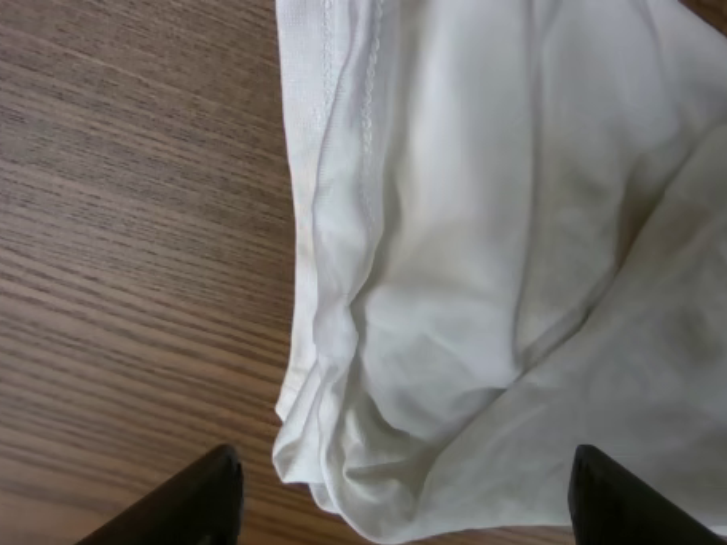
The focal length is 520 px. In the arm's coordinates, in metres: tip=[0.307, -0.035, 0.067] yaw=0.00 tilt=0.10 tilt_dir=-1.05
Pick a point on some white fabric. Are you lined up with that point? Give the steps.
White fabric: pixel (571, 292)
Where the gripper would land: (397, 297)
Offset right in the picture ~ 0.052 m
Offset up in the picture ~ -0.001 m
Picture right, in the arm's axes = (cos(yaw), sin(yaw)) = (cos(0.00), sin(0.00)) = (1.000, 0.000)
Picture up, in the arm's axes = (-sin(yaw), cos(yaw)) = (0.000, 1.000)
Move = offset right * picture right + offset up * picture up = 0.052 * (1.000, 0.000) + (-0.001) * (0.000, 1.000) = (0.052, -0.001) m
Goal = tip + move = (0.307, -0.035) + (0.052, -0.001) = (0.359, -0.036) m
Length of the move = sqrt(0.052**2 + (-0.001)**2) = 0.052 m
Lined up (within 0.02 m)? 0.052 >= 0.02, so no
